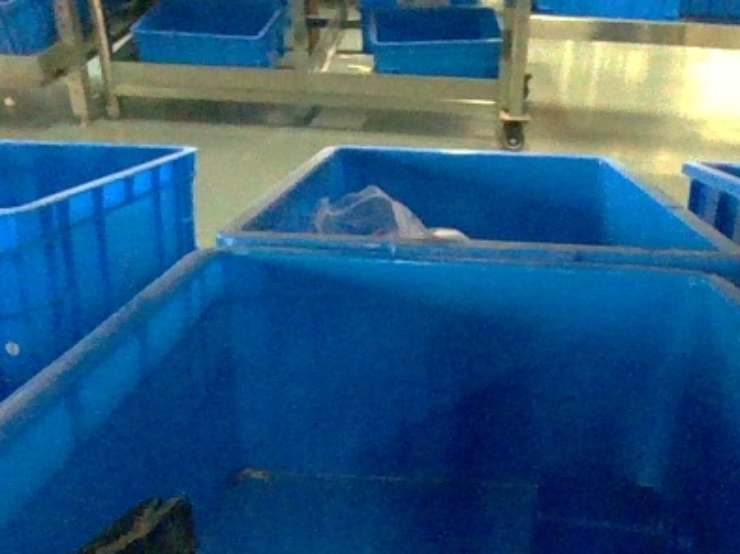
Measure pixel (211, 299) to pixel (323, 489), straight line.
1) 0.040 m
2) 0.021 m
3) 0.076 m
4) 0.143 m
Answer: 4
the depth at pixel (211, 299)?
1) 0.742 m
2) 0.466 m
Answer: 2
Now determine: pixel (53, 483) or pixel (656, 521), which is farther from the camera?
1) pixel (53, 483)
2) pixel (656, 521)
Answer: 2
Looking at this photo, is pixel (36, 492) farther from the camera than pixel (280, 248)?
1) Yes
2) No
Answer: 2
Farther one, pixel (6, 492) or pixel (323, 489)?
1) pixel (6, 492)
2) pixel (323, 489)
Answer: 2
